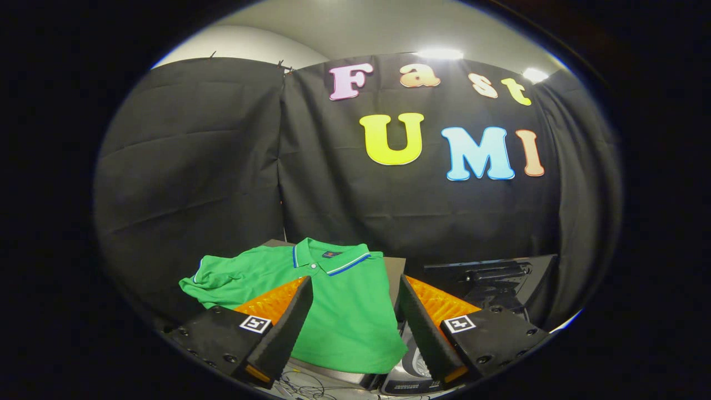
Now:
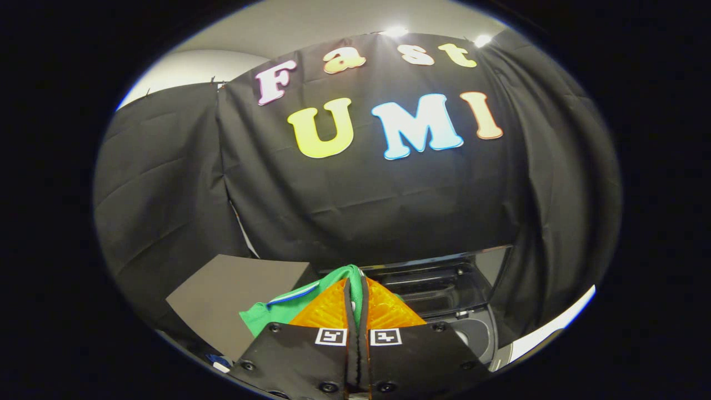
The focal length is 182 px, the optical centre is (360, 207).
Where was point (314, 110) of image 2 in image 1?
[388, 118]
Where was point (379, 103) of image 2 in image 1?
[449, 125]
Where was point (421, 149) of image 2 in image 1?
[479, 175]
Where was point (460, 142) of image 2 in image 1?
[512, 175]
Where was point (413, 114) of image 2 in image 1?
[477, 143]
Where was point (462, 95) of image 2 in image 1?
[517, 132]
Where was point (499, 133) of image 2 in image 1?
[541, 172]
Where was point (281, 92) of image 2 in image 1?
[355, 92]
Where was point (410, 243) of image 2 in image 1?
[448, 260]
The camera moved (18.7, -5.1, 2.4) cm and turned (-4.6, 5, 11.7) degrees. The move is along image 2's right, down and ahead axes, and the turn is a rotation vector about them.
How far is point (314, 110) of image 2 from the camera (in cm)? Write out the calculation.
In image 1: (388, 118)
Lens distortion: too large to triangulate
Depth by eye ~ 76.8 cm
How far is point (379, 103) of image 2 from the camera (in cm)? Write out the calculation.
In image 1: (449, 125)
Lens distortion: too large to triangulate
Depth by eye ~ 70.7 cm
